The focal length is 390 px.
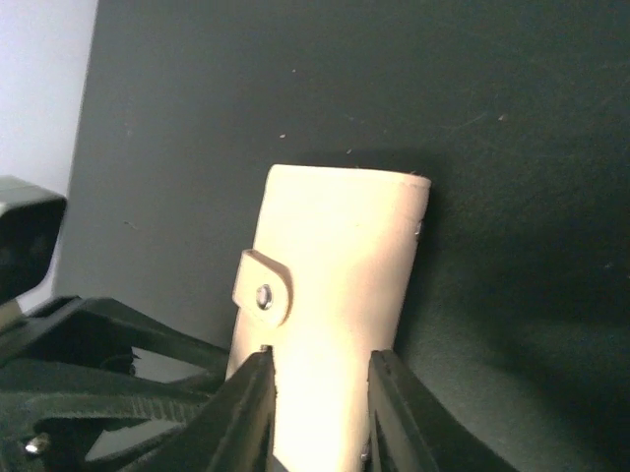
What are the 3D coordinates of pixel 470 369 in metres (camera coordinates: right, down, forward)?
(0.044, 0.037, 0.107)

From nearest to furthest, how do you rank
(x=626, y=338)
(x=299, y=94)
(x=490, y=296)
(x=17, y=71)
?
(x=626, y=338), (x=490, y=296), (x=299, y=94), (x=17, y=71)

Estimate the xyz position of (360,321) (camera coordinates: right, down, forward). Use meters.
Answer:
(0.014, 0.024, 0.112)

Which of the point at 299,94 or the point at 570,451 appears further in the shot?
the point at 299,94

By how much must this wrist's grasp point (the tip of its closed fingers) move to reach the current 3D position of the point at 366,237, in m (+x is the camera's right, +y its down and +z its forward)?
(0.013, -0.033, 0.016)

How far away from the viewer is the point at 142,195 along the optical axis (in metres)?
0.33

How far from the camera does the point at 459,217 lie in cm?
11.5

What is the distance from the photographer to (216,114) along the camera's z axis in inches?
9.51

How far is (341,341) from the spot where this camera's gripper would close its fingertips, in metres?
0.02

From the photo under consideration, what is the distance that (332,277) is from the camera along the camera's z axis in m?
0.12

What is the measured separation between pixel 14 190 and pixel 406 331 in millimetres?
154

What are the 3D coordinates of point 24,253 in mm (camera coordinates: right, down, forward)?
(-112, 6, 149)

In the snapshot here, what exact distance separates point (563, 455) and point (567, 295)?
3.7 centimetres

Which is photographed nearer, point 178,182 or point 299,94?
point 299,94

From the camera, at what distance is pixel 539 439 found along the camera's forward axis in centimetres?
9.3

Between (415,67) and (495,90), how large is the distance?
0.106 ft

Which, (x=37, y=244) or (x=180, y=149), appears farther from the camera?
(x=180, y=149)

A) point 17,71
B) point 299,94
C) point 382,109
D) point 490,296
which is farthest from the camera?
point 17,71

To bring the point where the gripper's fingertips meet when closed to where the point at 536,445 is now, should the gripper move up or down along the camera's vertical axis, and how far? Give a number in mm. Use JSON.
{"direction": "down", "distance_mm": 18}

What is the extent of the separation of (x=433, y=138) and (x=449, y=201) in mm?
22

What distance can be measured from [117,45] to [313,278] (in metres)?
0.48

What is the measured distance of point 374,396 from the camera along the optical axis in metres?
0.09

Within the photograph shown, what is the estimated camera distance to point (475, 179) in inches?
4.43

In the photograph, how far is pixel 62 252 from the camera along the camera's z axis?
570 mm

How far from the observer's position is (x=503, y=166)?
10.7 cm

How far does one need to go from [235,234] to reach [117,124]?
11.65 inches

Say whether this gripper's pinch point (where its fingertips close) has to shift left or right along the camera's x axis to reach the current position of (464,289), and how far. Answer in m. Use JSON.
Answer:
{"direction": "right", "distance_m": 0.041}
